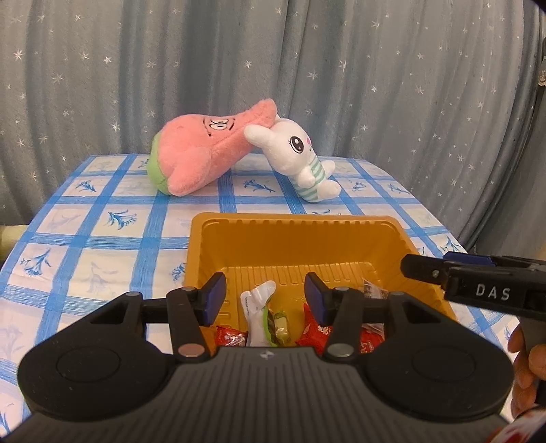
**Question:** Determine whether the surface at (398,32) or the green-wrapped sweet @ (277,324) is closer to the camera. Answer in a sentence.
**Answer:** Comparing the surface at (398,32) with the green-wrapped sweet @ (277,324), the nearer to the camera is the green-wrapped sweet @ (277,324).

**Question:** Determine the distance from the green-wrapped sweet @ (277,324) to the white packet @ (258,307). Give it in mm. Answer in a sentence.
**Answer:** The 3D distance between the green-wrapped sweet @ (277,324) and the white packet @ (258,307) comes to 28mm.

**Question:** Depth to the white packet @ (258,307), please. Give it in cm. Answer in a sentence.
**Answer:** The distance between the lens and the white packet @ (258,307) is 24.8cm.

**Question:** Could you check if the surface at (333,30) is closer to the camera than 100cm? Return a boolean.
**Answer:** True

